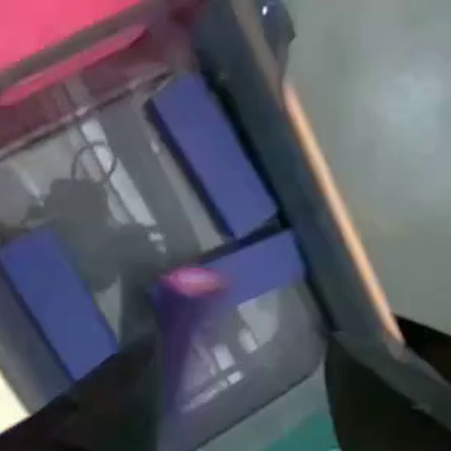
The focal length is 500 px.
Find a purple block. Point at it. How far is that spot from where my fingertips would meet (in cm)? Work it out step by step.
Where the fingertips would meet: at (236, 358), depth ≈ 10.9 cm
Purple block: at (188, 119), depth ≈ 21.9 cm
Ahead = object depth - fingertip depth = 21.9 - 10.9 = 11.0 cm
Right of the fingertips ≈ -1.1 cm
Down from the fingertips ≈ -8.6 cm
Total distance = √(ahead² + right² + down²) = √(11.0² + (-1.1)² + (-8.6)²) = 14.0 cm
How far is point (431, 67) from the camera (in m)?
1.153
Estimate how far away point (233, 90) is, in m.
0.215
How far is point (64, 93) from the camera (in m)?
0.203
